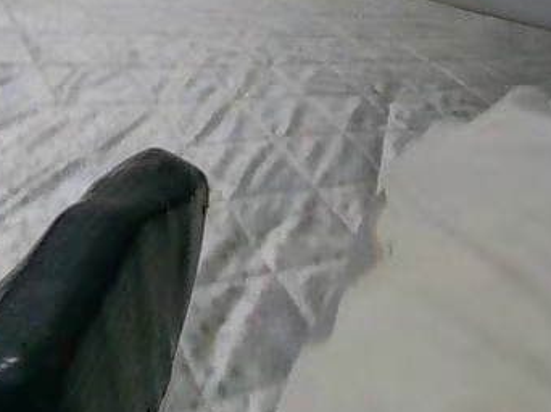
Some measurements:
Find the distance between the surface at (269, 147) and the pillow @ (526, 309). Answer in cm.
Around 45.0 cm.
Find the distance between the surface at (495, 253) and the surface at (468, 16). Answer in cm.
Around 102.7 cm.
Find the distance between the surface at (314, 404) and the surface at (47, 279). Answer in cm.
Around 28.2 cm.
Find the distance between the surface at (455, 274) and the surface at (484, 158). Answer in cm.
Around 13.1 cm.
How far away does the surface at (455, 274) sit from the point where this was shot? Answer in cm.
34.4 cm.
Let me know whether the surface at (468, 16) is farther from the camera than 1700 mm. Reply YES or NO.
NO.
